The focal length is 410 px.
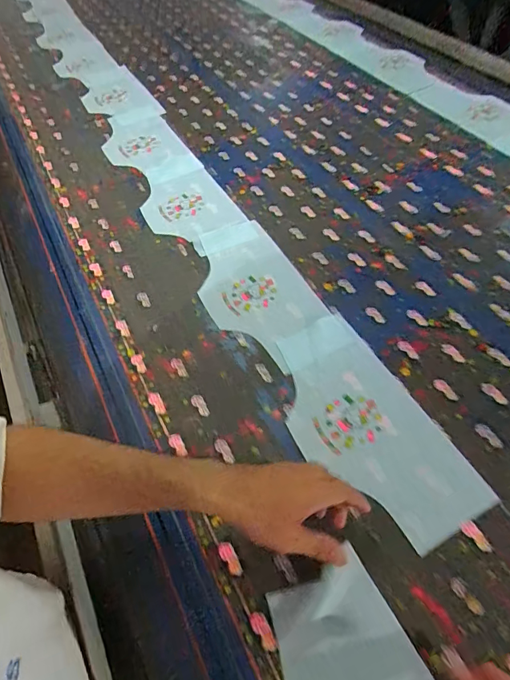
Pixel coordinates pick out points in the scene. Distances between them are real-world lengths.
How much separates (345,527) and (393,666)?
0.421ft

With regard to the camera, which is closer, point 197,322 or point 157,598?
point 157,598

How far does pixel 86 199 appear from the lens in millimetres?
911

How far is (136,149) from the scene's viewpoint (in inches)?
38.74

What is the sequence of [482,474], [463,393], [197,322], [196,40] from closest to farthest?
[482,474] → [463,393] → [197,322] → [196,40]

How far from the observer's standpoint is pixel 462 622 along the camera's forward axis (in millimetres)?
424

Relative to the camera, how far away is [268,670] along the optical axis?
1.350 ft

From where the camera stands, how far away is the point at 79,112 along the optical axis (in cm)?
109.4

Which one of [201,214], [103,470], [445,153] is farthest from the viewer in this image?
[445,153]

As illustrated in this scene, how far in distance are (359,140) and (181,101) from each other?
53.9 centimetres

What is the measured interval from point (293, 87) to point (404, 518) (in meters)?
1.101

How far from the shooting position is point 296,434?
0.541m

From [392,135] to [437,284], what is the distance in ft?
1.576

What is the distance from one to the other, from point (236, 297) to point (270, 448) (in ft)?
0.875

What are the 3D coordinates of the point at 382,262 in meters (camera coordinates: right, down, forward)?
(0.223, -0.135, 0.725)

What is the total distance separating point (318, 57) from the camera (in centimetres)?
120.2

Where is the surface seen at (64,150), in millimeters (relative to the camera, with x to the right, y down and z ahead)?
(-462, -461, 1006)

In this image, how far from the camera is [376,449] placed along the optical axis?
53.0 cm

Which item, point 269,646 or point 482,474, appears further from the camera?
point 482,474

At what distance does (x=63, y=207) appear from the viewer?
88.3 cm

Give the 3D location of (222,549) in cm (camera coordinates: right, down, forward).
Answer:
(-3.7, 23.7, 46.9)

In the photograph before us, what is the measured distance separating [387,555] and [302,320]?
34.1 cm

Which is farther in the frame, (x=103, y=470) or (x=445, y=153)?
(x=445, y=153)
